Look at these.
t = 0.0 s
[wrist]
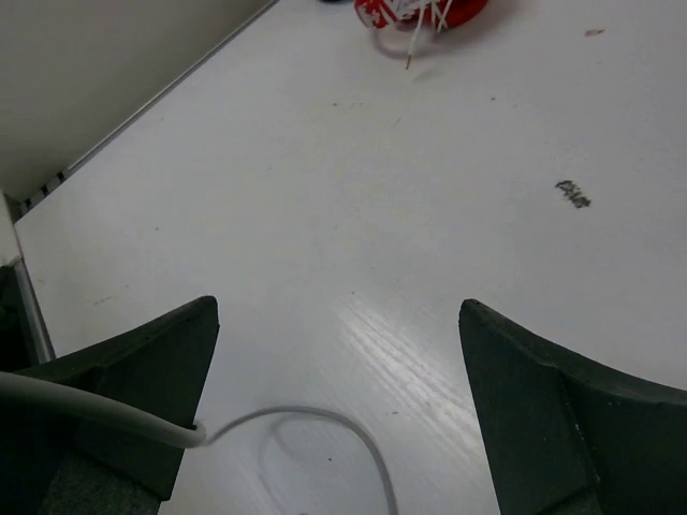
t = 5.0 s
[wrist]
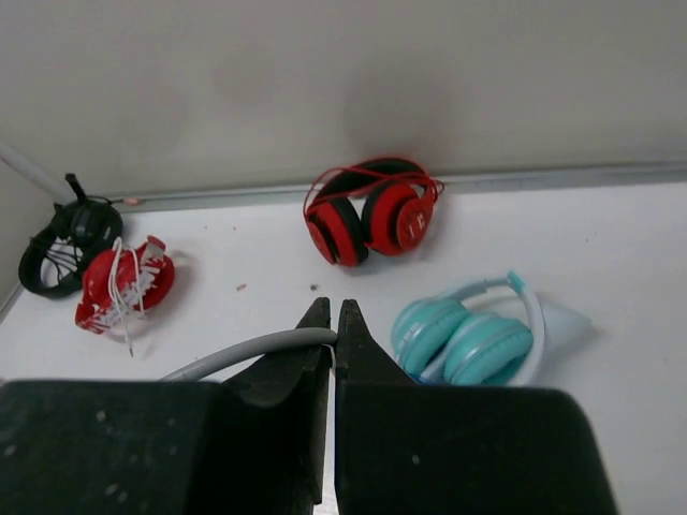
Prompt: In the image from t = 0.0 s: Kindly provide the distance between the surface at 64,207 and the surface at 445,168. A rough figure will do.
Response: 0.48 meters

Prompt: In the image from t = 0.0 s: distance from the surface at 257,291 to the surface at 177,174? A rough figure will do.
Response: 0.22 meters

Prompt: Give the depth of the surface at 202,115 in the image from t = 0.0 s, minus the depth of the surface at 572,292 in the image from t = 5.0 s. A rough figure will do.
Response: 0.10 meters

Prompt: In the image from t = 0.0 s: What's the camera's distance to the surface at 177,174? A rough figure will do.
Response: 0.48 meters

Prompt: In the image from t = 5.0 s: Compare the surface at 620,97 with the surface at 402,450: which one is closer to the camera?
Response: The surface at 402,450

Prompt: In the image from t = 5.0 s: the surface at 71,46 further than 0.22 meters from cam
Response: Yep

